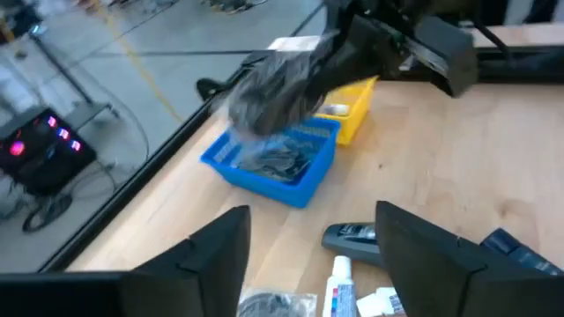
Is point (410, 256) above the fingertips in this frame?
No.
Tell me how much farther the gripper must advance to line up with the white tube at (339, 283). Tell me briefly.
Approximately 111 millimetres.
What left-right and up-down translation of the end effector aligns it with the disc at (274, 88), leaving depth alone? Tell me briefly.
Shift 19 millimetres to the left and 32 millimetres up.
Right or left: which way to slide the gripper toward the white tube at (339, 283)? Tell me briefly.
Hmm, right.
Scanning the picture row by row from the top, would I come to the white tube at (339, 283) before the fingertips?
No.
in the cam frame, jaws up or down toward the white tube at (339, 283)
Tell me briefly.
That's a move down.
